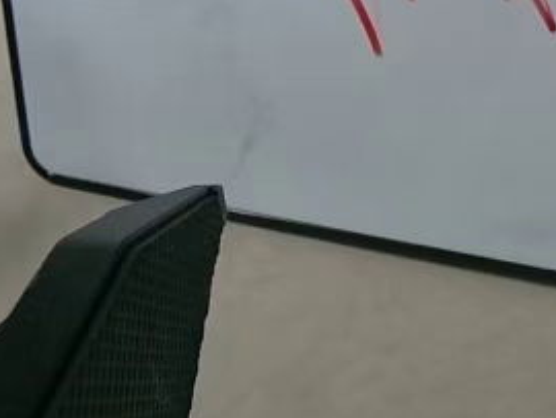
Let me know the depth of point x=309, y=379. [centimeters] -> 24.6 cm
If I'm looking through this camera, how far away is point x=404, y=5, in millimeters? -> 235 mm
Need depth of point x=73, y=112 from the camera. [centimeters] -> 30.1 cm
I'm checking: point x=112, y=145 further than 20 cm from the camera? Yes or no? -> Yes
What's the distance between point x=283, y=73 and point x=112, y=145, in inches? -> 2.9 in
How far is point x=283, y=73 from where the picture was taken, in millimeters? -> 261 mm
